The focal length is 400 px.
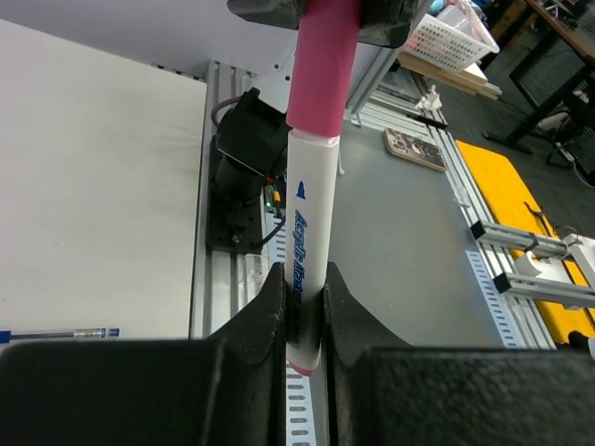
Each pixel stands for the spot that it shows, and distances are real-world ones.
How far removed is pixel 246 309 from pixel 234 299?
1.207ft

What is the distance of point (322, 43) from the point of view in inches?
3.03

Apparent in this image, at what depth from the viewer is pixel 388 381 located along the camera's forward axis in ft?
0.119

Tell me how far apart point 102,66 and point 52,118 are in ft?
0.453

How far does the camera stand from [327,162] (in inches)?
3.64

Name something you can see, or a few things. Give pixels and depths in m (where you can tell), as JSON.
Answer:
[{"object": "blue pen", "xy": [51, 334]}, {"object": "pink cap", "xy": [324, 58], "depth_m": 0.079}, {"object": "white pen", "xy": [311, 199], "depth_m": 0.099}]

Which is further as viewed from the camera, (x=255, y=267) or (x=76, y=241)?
(x=255, y=267)

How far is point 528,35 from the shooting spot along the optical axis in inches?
158.65

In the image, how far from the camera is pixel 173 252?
45.8 cm

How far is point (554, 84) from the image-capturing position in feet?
12.223

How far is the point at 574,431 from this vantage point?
1.15 inches

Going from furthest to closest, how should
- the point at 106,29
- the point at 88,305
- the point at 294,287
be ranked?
the point at 106,29 > the point at 88,305 > the point at 294,287

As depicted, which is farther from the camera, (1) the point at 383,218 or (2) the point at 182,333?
(1) the point at 383,218

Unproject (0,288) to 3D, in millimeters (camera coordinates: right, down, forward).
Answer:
(-270, 59, 363)

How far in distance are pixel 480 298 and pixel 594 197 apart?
12.821 feet

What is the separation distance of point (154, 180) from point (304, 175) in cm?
45.4

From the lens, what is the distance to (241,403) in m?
0.051

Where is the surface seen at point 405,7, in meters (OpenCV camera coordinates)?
(0.019, -0.037, 0.067)
